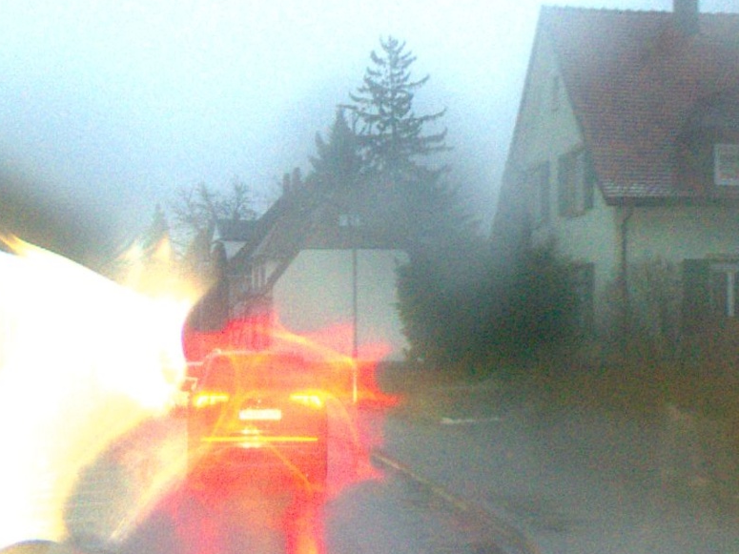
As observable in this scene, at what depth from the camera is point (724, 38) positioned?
41646 mm

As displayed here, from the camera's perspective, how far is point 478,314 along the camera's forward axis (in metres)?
34.0

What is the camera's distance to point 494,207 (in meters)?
41.1

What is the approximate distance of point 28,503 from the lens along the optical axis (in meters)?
11.7

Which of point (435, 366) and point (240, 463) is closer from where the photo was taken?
point (240, 463)

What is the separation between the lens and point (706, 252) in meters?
37.2

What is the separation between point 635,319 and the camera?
3635 centimetres

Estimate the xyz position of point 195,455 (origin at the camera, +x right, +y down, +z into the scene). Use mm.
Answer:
(-2101, 2049, 18479)

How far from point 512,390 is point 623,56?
35.0ft

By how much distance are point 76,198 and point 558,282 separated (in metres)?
23.4

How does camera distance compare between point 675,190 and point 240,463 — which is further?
point 675,190

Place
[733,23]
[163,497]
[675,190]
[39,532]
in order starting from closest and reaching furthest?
[39,532] → [163,497] → [675,190] → [733,23]

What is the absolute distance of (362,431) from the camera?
61.5 ft

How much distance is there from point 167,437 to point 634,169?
69.6 ft

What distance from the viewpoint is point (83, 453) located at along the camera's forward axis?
11.8 meters

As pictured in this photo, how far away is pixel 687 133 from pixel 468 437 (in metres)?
9.93

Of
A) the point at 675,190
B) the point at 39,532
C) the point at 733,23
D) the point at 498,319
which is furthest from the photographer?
the point at 733,23

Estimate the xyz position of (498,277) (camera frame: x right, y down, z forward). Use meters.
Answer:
(2.84, 0.02, 34.13)

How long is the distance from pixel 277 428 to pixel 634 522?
6117mm

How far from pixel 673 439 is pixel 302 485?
4485 mm

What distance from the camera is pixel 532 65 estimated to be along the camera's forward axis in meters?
42.6

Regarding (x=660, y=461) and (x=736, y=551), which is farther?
(x=660, y=461)

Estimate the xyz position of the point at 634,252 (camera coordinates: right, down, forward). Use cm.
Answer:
(633, -55, 3694)
